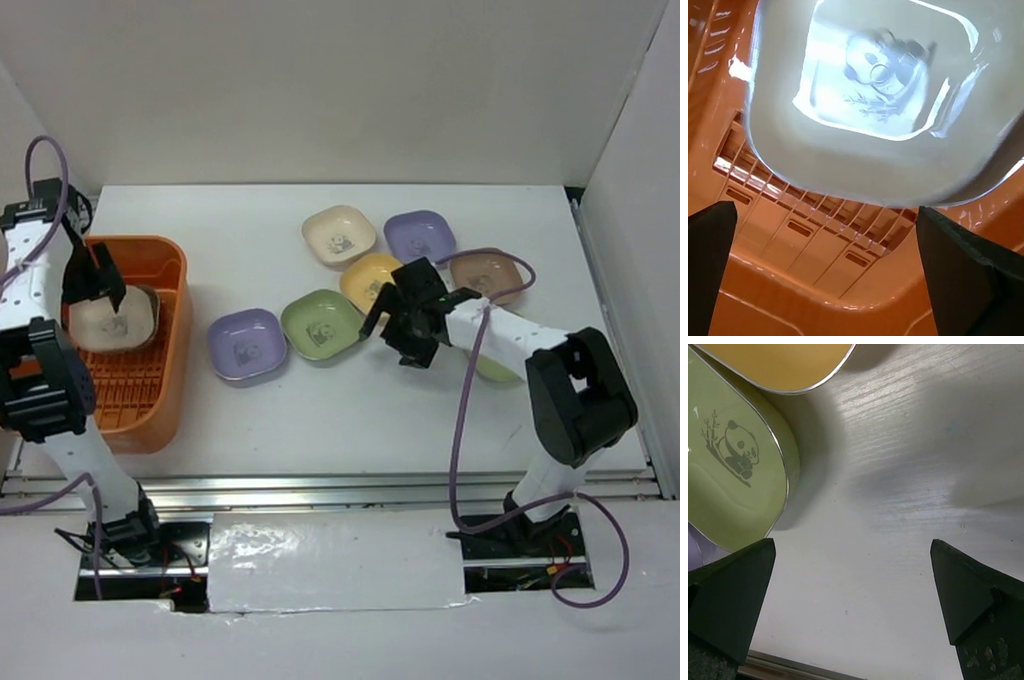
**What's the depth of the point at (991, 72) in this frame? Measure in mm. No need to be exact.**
~218 mm.

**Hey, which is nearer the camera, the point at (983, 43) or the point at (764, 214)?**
The point at (983, 43).

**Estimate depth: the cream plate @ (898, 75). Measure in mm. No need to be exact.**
~225 mm.

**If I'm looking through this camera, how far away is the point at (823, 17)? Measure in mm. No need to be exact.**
~209 mm.

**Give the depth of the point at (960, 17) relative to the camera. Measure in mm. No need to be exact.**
~204 mm.

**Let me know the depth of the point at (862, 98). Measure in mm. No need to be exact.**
~234 mm.

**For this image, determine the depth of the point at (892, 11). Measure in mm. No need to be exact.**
~205 mm.

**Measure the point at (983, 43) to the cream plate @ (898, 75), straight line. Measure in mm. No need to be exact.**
~54 mm.

